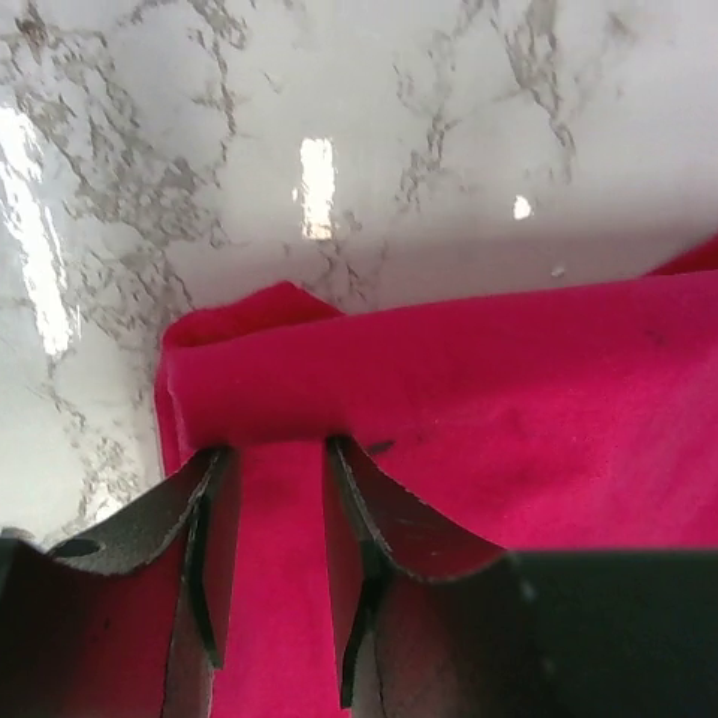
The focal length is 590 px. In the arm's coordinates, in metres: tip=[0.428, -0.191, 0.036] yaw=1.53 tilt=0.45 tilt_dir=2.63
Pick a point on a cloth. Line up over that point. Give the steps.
Cloth: pixel (578, 418)
Going straight down, the gripper lands at: (278, 434)
Offset right in the image ≈ 0.090 m
Offset up in the image ≈ -0.010 m, after correcting for the viewing angle (in raw pixels, the point is above the landing spot)
Image right, in the arm's axes = (cos(yaw), sin(yaw)) = (cos(1.53), sin(1.53)) = (0.041, 0.999)
Image up, in the arm's axes = (-sin(yaw), cos(yaw)) = (-0.999, 0.041)
Move = offset right × image right + offset up × image up = 0.090 × (0.041, 0.999) + (-0.010) × (-0.999, 0.041) = (0.014, 0.089) m
Target = tip + move = (0.428, -0.191) + (0.014, 0.089) = (0.442, -0.102) m
Distance to move = √(0.014² + 0.089²) = 0.090 m
Lined up before moving (within 0.02 m)? 0.090 ≥ 0.02, so no
